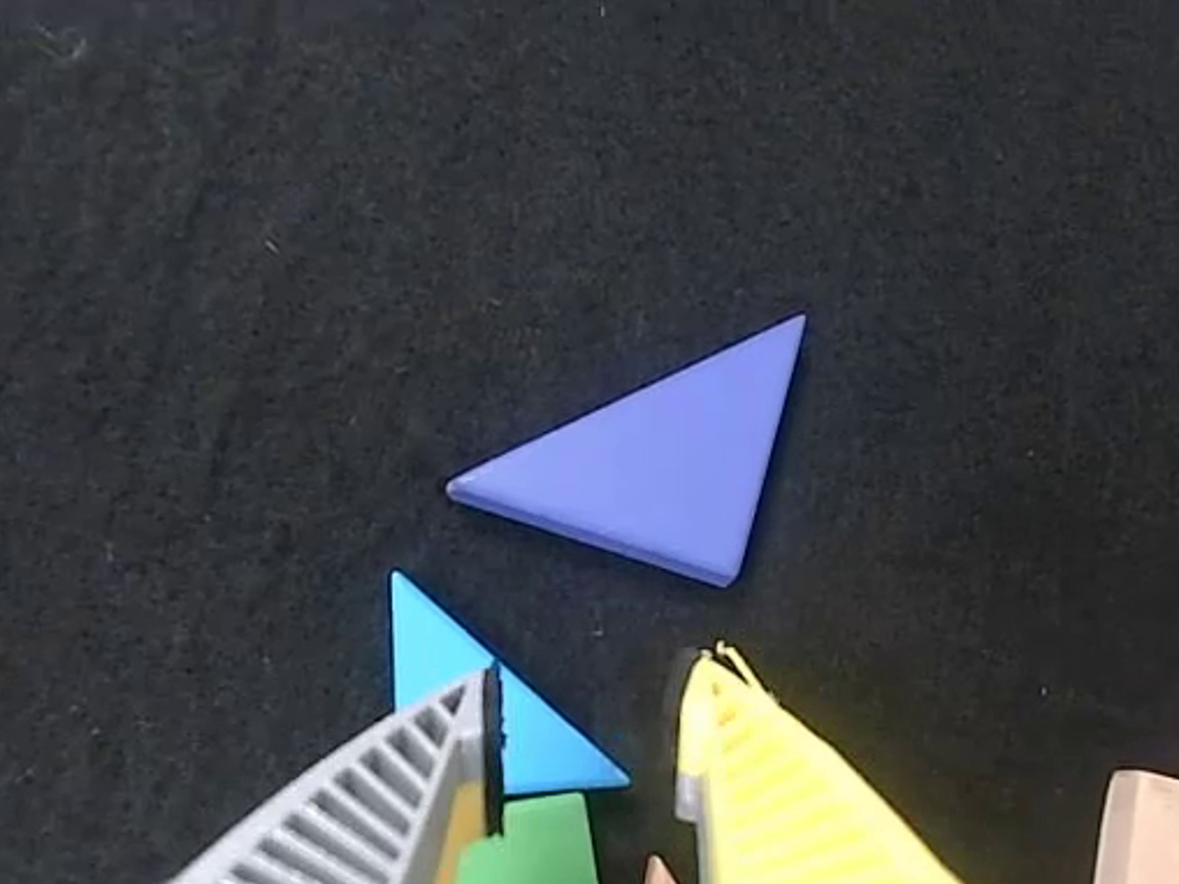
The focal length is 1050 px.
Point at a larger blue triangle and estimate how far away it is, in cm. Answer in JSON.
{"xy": [653, 479], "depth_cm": 16.7}
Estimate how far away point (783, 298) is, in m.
0.185
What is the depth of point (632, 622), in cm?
16.8
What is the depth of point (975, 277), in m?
0.189
